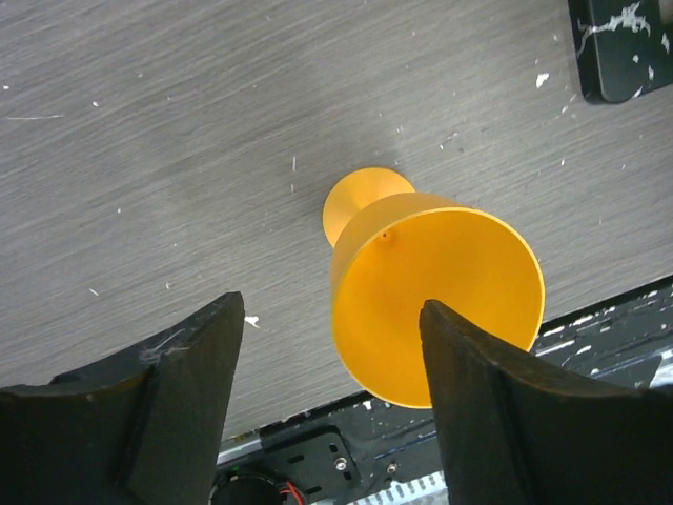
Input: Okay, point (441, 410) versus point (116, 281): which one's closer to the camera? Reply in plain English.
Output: Point (441, 410) and point (116, 281) differ in depth, and the closer of them is point (441, 410).
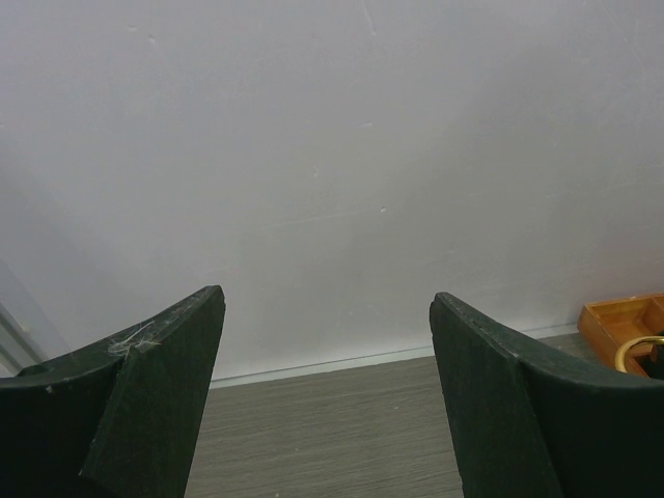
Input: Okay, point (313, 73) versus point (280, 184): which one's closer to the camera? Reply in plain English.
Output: Point (313, 73) and point (280, 184) differ in depth, and the closer of them is point (313, 73).
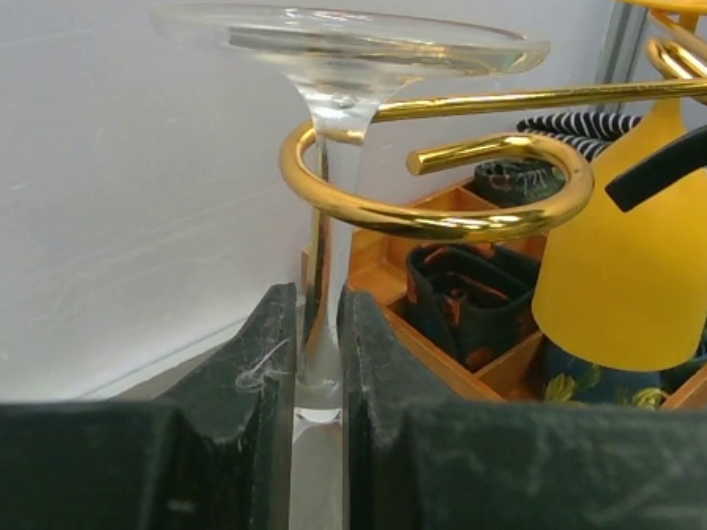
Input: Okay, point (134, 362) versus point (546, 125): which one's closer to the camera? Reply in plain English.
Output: Point (134, 362) and point (546, 125) differ in depth, and the closer of them is point (134, 362).
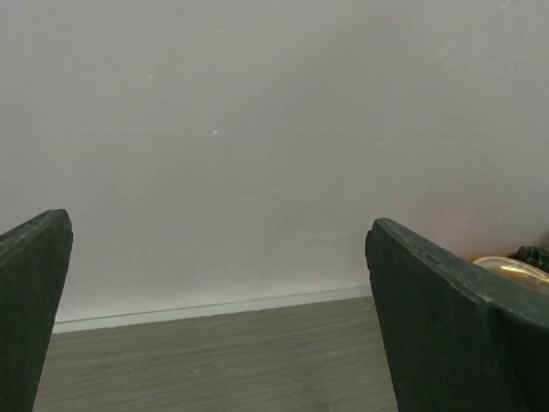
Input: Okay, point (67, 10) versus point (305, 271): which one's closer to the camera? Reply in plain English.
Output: Point (67, 10) and point (305, 271) differ in depth, and the closer of them is point (67, 10).
